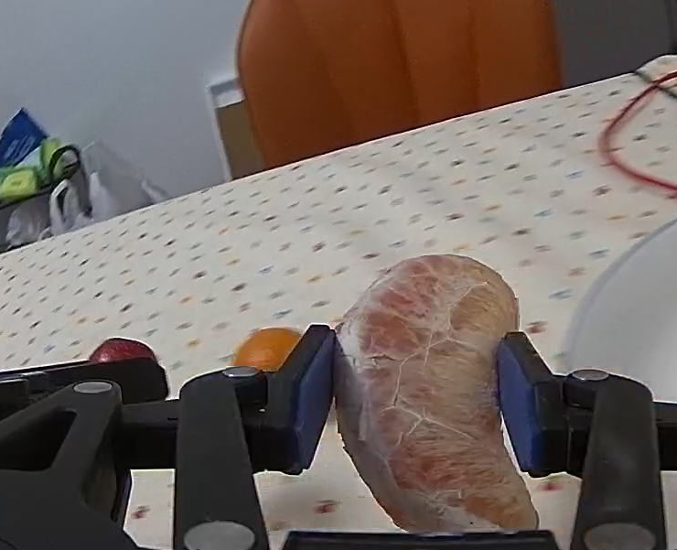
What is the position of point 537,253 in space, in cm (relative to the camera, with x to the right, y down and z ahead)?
(10.4, -1.0, 34.9)

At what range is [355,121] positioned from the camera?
1.05 metres

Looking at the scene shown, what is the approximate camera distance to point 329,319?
14.51 inches

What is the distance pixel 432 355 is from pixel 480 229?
0.27m

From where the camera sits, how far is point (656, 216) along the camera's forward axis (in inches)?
13.21

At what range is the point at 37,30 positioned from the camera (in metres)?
1.90

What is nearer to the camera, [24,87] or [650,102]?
[650,102]

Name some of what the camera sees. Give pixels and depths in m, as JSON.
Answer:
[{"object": "peeled grapefruit segment", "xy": [435, 391], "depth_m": 0.124}]

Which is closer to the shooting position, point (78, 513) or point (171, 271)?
point (78, 513)

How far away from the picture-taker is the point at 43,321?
0.48 metres

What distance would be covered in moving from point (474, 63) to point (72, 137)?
1561 mm

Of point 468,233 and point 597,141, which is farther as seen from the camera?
point 597,141

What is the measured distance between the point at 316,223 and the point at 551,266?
0.18 metres

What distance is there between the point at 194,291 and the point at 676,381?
0.31 meters

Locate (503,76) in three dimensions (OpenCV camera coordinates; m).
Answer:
(0.232, -0.280, 0.919)

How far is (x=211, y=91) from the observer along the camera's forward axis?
6.390 feet

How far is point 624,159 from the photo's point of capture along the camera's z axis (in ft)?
1.31

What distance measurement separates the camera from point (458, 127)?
534 mm
